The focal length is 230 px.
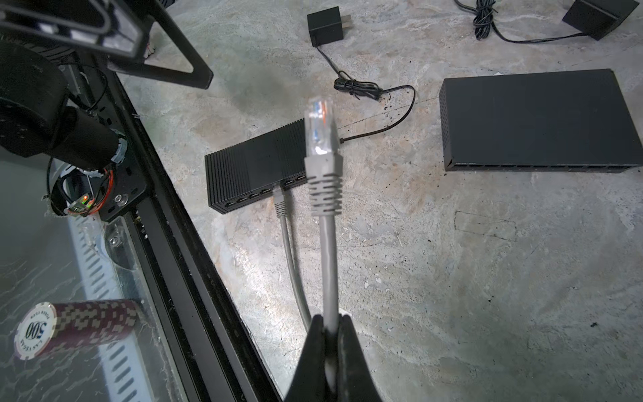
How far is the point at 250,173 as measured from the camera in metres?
0.259

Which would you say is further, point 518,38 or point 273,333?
point 518,38

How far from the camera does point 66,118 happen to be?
10.59 inches

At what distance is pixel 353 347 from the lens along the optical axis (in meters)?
0.070

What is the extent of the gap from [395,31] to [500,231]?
0.288 metres

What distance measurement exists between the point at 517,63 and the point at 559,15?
3.71 inches

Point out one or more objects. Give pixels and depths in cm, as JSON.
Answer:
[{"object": "adapter", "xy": [327, 25], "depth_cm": 32.3}, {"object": "larger flat black box", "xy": [536, 118], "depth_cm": 22.5}]

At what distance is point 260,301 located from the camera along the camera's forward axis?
0.770ft

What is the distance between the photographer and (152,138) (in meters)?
0.339

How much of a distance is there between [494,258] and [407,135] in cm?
14.9

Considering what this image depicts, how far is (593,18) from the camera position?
0.859 ft

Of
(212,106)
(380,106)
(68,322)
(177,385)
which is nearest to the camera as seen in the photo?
(68,322)

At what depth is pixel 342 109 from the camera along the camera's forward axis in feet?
0.981

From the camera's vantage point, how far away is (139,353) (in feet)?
0.767

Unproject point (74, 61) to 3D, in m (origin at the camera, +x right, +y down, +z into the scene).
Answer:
(-0.494, -0.244, 0.435)

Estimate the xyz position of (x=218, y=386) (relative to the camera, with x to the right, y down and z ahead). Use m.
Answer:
(-0.107, 0.168, 0.214)

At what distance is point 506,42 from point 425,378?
375mm

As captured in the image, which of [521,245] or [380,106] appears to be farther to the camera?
[380,106]
